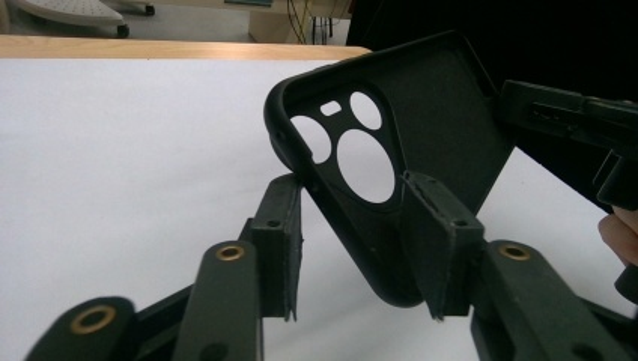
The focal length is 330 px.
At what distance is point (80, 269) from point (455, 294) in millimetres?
199

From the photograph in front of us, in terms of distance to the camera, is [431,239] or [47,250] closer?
[431,239]

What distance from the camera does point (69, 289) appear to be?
0.174 m

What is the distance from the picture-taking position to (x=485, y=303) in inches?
2.71

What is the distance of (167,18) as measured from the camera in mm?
1862

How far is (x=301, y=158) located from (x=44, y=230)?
0.190 meters

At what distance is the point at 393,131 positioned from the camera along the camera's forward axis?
0.485 feet

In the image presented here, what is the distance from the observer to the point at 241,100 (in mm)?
348

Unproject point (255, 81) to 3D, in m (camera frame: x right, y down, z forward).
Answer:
(-0.076, -0.115, 0.382)

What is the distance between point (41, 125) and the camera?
0.252m

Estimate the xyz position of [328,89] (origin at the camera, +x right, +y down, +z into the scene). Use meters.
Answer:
(0.004, -0.036, 0.129)

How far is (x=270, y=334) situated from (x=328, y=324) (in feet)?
0.117

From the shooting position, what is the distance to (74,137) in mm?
252

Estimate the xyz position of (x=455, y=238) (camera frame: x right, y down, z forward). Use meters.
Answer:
(0.030, 0.013, 0.072)

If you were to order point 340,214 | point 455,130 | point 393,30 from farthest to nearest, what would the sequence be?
point 393,30 → point 455,130 → point 340,214

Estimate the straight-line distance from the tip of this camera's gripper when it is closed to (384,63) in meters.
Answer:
0.088

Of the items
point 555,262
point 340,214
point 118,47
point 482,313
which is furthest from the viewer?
point 118,47

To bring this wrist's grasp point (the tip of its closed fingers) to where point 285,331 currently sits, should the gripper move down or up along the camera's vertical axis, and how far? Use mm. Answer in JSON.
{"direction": "down", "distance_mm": 80}

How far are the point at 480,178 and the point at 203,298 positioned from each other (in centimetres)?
15.8

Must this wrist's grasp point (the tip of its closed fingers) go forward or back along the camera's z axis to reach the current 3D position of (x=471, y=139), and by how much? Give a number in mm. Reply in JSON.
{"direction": "forward", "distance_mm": 67}

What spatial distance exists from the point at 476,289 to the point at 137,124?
293 mm

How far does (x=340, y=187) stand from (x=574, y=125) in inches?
5.94

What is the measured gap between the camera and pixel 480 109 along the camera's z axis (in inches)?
7.76

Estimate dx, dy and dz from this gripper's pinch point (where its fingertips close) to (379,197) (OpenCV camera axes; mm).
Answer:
(43, 8, 175)

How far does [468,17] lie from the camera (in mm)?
1087

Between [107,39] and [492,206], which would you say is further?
[107,39]
